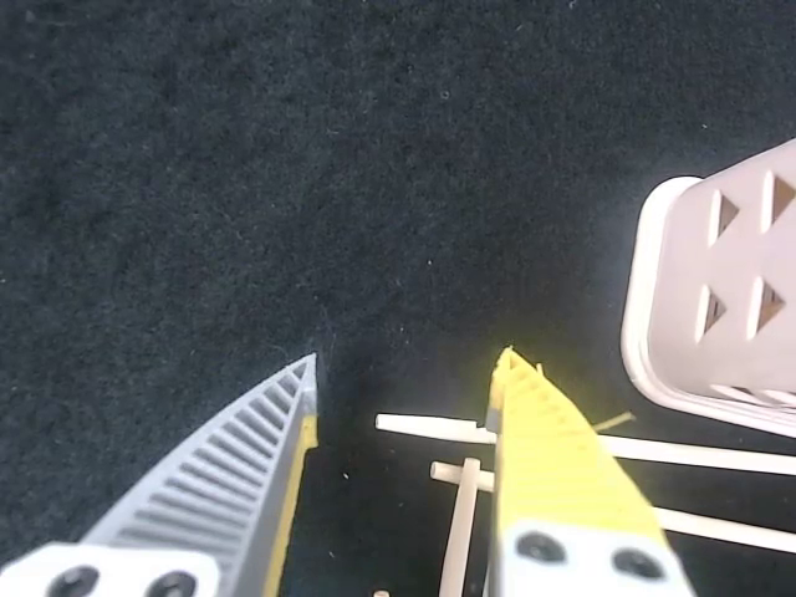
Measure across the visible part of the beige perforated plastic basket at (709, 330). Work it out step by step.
Actual span ~ 7.0 cm
Opposite edges: (708, 178), (708, 416)
Span in the image = 416 - 178 = 238 px
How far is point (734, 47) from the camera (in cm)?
19.5
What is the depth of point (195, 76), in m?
0.156
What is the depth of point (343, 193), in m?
0.160
